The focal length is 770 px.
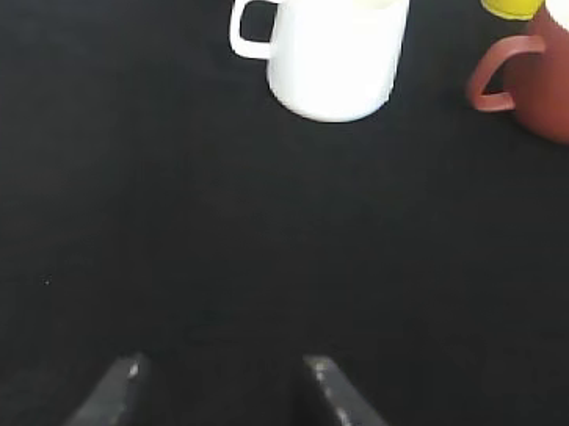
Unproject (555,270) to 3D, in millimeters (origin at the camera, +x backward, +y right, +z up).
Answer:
(-442, 147, -31)

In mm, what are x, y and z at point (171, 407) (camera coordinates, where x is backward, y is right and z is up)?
(-351, -52, -90)

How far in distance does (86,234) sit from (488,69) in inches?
10.66

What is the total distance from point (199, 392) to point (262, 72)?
0.260 metres

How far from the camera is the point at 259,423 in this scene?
0.352 m

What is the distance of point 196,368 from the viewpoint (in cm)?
36.8

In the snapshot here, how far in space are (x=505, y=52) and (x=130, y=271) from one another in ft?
0.887

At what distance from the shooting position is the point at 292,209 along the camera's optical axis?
1.481 ft

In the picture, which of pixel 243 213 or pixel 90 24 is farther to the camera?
pixel 90 24

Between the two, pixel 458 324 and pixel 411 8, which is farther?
pixel 411 8

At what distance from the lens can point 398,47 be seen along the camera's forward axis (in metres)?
0.511

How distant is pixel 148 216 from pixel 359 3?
8.29 inches

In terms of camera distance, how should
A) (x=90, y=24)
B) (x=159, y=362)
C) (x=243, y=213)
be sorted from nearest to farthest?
(x=159, y=362) → (x=243, y=213) → (x=90, y=24)

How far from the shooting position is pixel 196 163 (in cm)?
46.9

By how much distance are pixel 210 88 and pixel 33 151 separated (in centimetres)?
13.0

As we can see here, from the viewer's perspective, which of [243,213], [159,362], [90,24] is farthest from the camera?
[90,24]

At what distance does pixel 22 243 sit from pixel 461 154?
276 mm

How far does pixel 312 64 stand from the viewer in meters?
0.488

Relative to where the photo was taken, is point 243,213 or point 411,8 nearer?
point 243,213

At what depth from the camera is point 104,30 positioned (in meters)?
0.558

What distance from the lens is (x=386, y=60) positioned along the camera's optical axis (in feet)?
1.648

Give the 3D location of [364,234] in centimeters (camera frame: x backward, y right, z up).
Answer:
(-44.4, 4.5, -1.2)

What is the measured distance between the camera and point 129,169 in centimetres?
46.0
